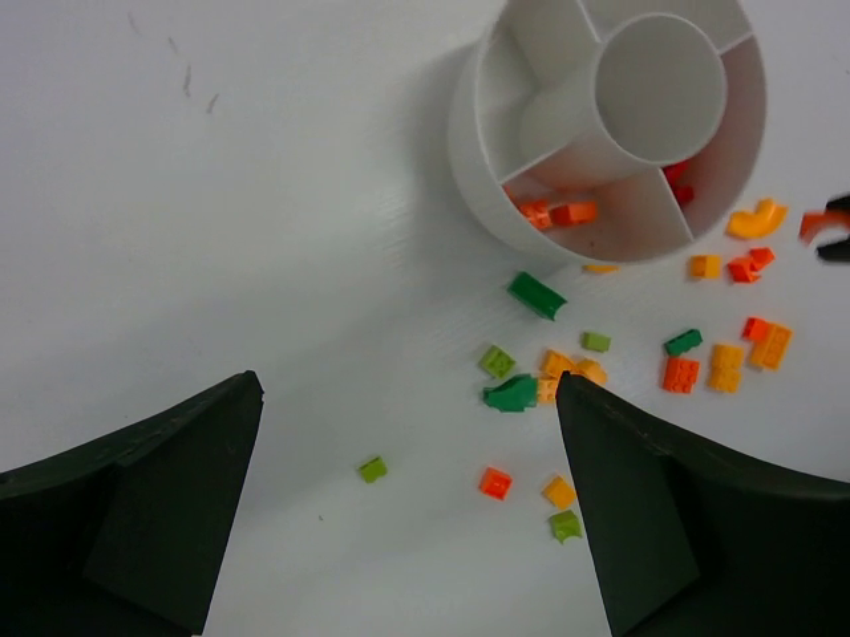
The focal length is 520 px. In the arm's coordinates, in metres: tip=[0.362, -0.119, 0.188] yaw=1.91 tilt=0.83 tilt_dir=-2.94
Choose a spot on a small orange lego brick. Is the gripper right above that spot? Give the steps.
Small orange lego brick: at (559, 491)
Where the gripper would land: (376, 333)
Offset right in the image ≈ 0.123 m
Offset up in the image ≈ -0.112 m
Image right, in the arm's axes = (cos(yaw), sin(yaw)) = (cos(1.91), sin(1.91)) = (-0.333, 0.943)
Image up, in the arm's axes = (-sin(yaw), cos(yaw)) = (-0.943, -0.333)
Move = offset right × image right + offset up × image up = 0.123 × (-0.333, 0.943) + (-0.112) × (-0.943, -0.333) = (0.065, 0.153) m
Target = tip + move = (0.362, -0.119) + (0.065, 0.153) = (0.427, 0.034) m
Length of the move = √(0.065² + 0.153²) = 0.166 m
Lined up (within 0.02 m)? 0.166 ≥ 0.02, so no
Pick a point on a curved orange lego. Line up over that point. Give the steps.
Curved orange lego: at (757, 224)
Where the gripper would land: (376, 333)
Offset right in the image ≈ 0.264 m
Offset up in the image ≈ 0.069 m
Image right, in the arm's axes = (cos(yaw), sin(yaw)) = (cos(1.91), sin(1.91)) = (-0.333, 0.943)
Image up, in the arm's axes = (-sin(yaw), cos(yaw)) = (-0.943, -0.333)
Move = offset right × image right + offset up × image up = 0.264 × (-0.333, 0.943) + 0.069 × (-0.943, -0.333) = (-0.153, 0.226) m
Target = tip + move = (0.362, -0.119) + (-0.153, 0.226) = (0.209, 0.107) m
Length of the move = √((-0.153)² + 0.226²) = 0.273 m
Lined up to begin with (within 0.02 m)? 0.273 ≥ 0.02, so no
